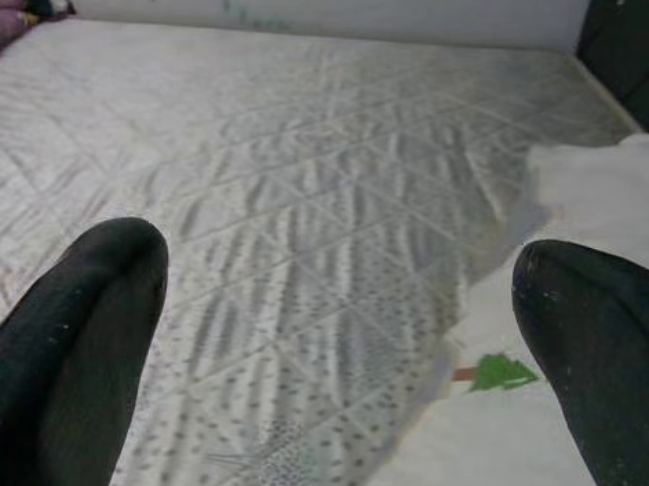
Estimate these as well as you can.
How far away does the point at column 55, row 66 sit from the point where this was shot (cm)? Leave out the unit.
111.4
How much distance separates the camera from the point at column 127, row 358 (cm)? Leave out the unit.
8.6
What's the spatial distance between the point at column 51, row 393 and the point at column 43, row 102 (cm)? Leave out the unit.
106.9
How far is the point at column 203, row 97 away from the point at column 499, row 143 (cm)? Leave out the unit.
53.4
